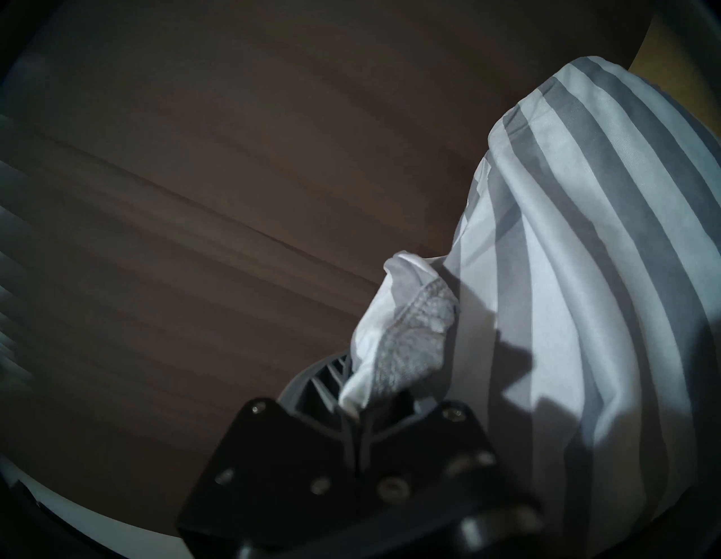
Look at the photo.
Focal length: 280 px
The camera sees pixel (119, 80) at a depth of 49.5 centimeters.
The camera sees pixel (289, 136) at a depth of 64.2 centimeters.
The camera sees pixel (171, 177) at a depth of 66.3 centimeters.
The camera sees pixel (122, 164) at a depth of 61.8 centimeters.
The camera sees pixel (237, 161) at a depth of 66.2 centimeters.
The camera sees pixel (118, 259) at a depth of 76.7 centimeters.
